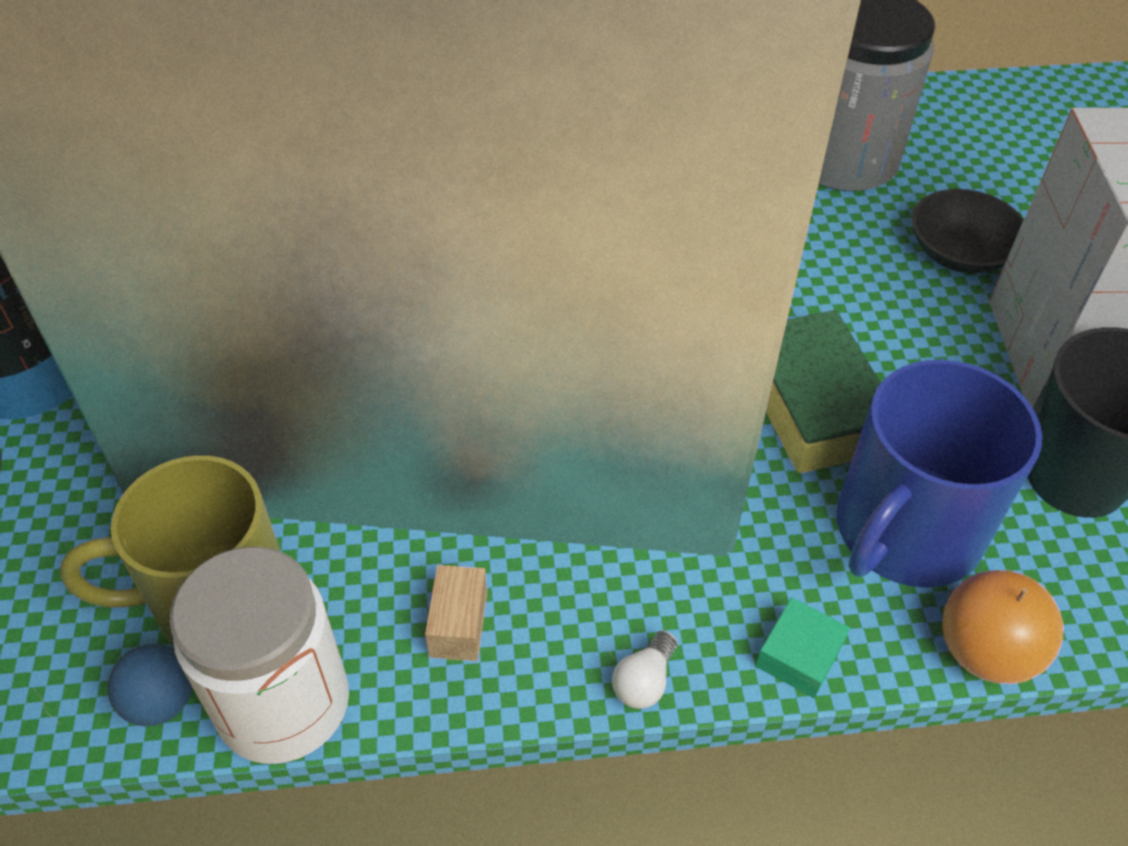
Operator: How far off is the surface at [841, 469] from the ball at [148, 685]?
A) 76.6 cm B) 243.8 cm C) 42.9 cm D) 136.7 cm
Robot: C) 42.9 cm
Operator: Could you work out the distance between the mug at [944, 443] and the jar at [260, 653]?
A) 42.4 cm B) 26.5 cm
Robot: A) 42.4 cm
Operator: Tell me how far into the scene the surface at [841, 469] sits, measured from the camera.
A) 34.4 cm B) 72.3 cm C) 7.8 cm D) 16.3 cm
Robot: B) 72.3 cm
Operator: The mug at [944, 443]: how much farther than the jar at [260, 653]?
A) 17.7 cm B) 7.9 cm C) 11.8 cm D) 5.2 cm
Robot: A) 17.7 cm
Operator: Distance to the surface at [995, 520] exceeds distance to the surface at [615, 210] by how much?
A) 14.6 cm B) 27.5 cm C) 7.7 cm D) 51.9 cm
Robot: A) 14.6 cm
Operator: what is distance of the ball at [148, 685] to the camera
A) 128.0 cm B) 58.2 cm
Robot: B) 58.2 cm
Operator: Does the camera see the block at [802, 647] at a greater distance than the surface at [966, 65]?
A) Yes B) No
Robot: B) No
